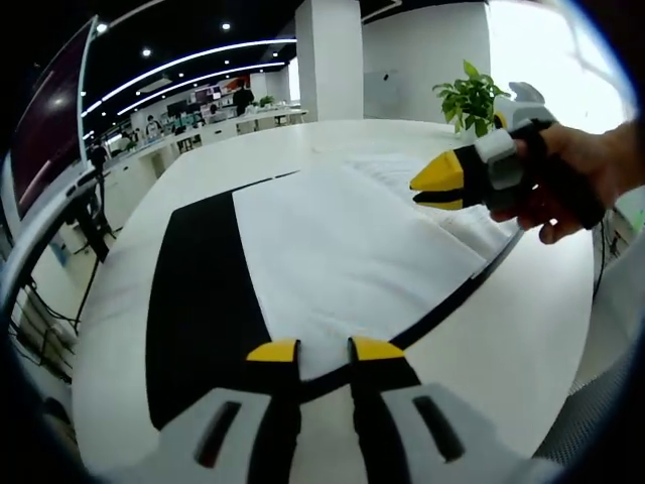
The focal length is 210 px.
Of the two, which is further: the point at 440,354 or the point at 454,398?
the point at 440,354

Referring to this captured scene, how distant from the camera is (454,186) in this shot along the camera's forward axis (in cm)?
14.7

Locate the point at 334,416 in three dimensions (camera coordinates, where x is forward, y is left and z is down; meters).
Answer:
(0.087, -0.005, 0.096)

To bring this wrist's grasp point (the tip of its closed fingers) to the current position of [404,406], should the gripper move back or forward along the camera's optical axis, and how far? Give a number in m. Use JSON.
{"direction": "back", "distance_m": 0.066}

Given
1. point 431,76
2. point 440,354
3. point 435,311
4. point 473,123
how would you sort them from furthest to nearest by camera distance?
point 431,76
point 473,123
point 435,311
point 440,354

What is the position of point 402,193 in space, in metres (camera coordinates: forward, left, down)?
(0.256, -0.100, -0.063)

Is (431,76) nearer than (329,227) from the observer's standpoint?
No

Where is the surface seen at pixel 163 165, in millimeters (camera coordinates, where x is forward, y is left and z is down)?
(2237, 2295, -1088)

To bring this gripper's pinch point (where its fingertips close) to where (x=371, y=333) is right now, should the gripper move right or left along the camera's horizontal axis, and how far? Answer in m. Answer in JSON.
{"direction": "right", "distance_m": 0.026}

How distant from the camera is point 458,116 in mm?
619

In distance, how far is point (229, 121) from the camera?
2.019 meters

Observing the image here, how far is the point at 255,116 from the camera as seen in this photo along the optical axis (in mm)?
2126

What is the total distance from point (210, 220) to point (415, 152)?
1.529 ft

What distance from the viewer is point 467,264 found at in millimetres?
155

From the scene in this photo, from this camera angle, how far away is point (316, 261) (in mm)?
179

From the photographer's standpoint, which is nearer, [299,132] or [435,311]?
[435,311]

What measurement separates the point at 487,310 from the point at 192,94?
5.412 meters

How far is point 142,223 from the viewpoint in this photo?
0.271 m

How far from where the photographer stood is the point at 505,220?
0.140 meters

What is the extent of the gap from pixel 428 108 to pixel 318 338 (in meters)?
3.067

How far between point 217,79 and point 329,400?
726.1 cm

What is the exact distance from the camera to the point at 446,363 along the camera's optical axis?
0.338ft

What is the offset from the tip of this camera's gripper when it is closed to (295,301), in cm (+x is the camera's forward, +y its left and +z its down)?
(3.3, 2.4, -1.5)

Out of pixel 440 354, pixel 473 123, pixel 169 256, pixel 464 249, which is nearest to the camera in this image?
pixel 440 354

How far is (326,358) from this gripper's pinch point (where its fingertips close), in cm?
1.2

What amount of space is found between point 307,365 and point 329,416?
35mm

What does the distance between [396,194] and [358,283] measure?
14.9cm
